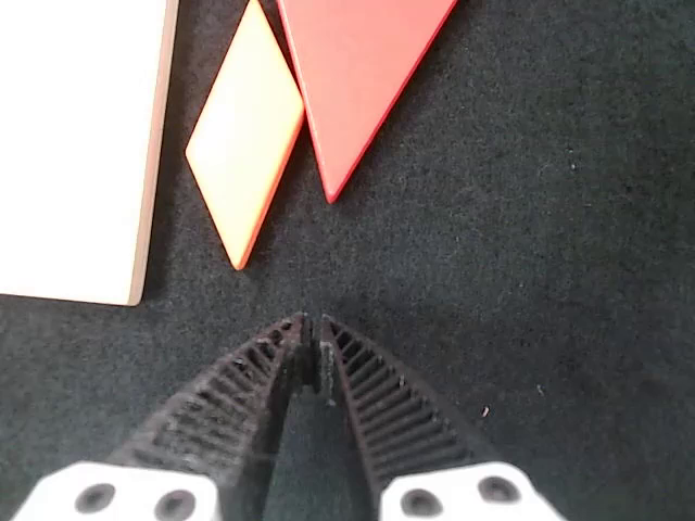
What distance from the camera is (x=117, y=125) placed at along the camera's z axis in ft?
0.44

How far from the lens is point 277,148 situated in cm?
12.7

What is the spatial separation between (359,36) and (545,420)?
11.6 cm

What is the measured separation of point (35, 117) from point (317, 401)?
0.358ft

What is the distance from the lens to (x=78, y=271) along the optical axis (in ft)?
0.43

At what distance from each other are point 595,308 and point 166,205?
0.398ft

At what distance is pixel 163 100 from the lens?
13.7 centimetres

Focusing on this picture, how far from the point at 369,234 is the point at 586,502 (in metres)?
0.09

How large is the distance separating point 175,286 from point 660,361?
5.31 inches

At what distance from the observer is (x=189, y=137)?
136 mm

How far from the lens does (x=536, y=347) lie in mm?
136

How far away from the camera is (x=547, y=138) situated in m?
0.14

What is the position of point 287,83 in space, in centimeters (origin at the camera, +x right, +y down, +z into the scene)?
(-1.4, -4.4, 12.8)

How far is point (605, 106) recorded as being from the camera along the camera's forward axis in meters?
0.14

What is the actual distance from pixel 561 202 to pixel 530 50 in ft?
0.14

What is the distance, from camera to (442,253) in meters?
0.14

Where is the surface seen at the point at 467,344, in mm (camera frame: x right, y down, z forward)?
(35, 25, 135)

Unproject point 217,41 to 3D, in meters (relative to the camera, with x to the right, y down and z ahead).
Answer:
(-0.035, -0.059, 0.139)
